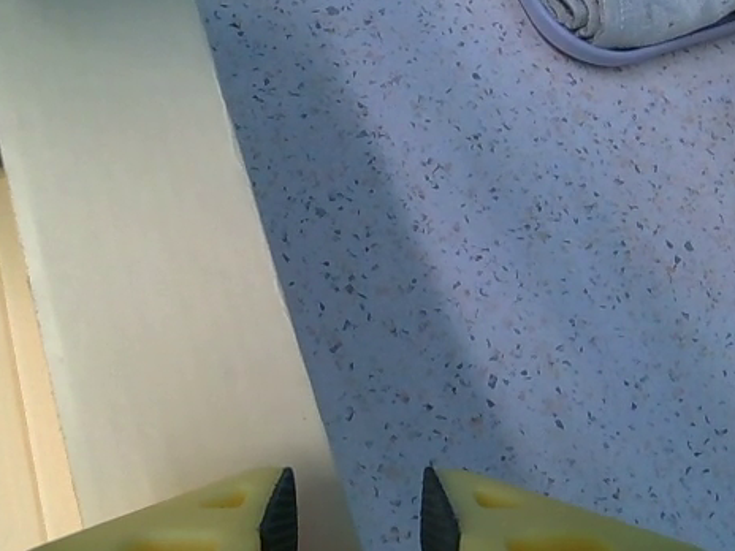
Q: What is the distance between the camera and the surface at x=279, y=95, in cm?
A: 22.6 cm
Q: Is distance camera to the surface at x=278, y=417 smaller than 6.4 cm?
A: No
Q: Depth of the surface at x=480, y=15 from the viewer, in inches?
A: 10.2 in
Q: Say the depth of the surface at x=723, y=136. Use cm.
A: 27.4 cm
